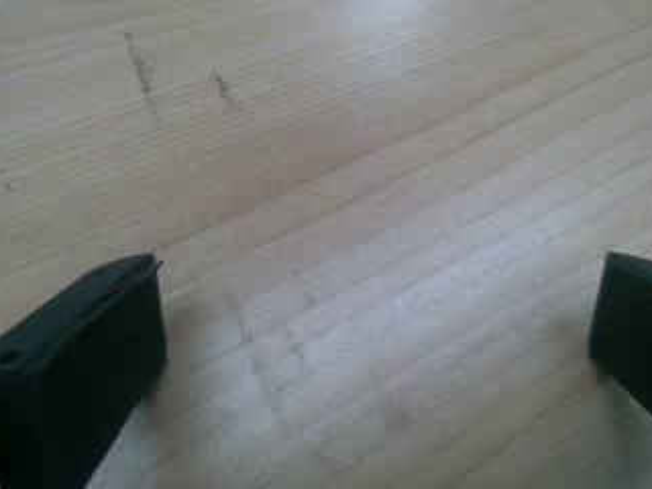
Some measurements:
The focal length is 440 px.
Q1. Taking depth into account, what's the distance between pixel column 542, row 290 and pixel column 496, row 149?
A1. Roughly 4.1 centimetres.

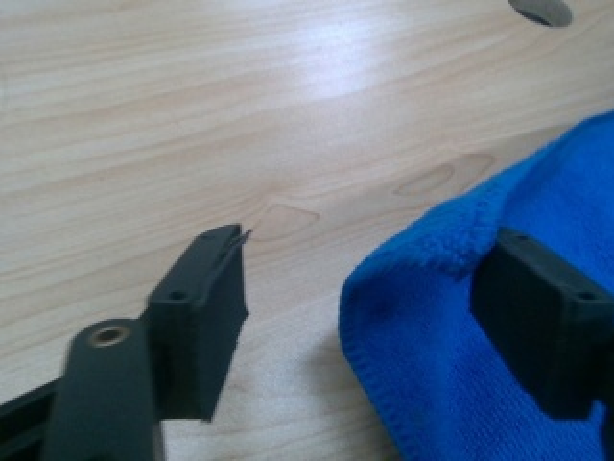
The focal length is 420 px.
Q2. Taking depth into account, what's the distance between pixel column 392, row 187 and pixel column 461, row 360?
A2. Roughly 8.4 centimetres.

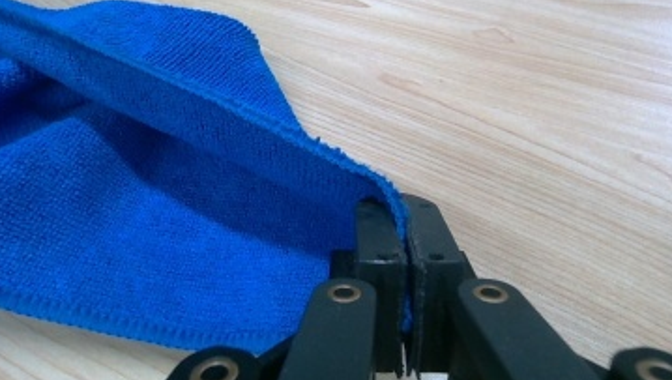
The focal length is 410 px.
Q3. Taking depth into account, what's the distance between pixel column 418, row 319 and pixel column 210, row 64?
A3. Roughly 14.4 centimetres.

